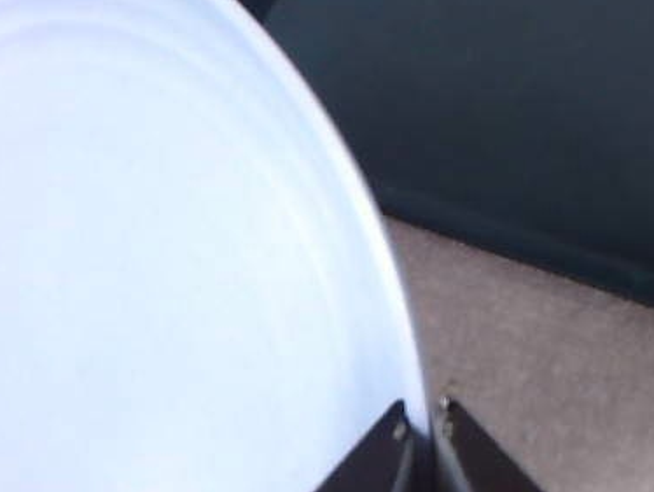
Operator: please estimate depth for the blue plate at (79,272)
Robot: ~17.9 centimetres
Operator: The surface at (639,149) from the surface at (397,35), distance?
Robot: ~12.2 centimetres
